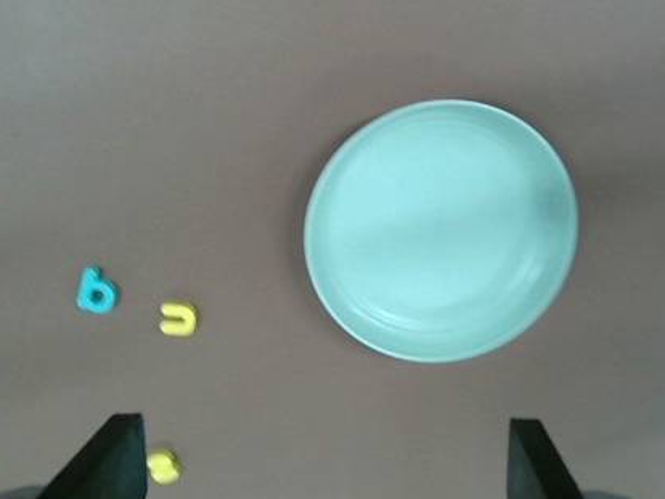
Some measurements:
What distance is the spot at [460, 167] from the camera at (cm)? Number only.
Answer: 44.9
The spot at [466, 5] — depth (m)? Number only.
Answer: 0.414
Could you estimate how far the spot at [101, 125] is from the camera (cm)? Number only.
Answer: 43.5
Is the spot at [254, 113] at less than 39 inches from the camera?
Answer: Yes
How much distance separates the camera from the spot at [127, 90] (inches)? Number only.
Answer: 16.8
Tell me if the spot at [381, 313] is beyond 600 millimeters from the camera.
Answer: No
